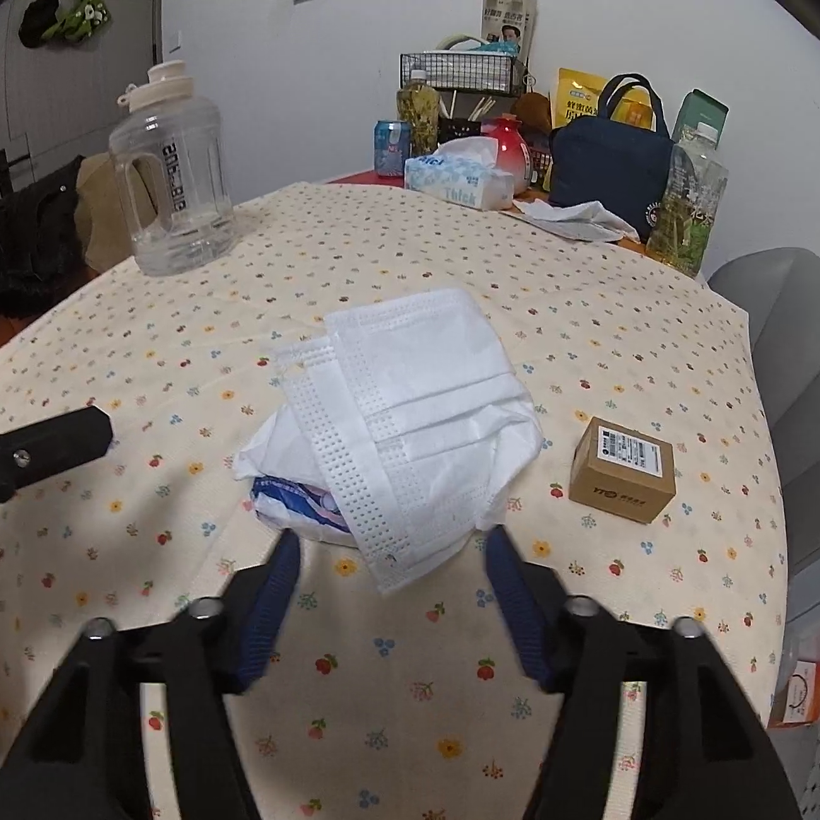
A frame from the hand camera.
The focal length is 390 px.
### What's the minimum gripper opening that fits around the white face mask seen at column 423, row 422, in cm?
7.8

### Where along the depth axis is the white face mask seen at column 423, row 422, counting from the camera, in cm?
13.1

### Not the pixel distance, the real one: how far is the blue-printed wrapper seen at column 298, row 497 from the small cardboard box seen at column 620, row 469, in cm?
13.4

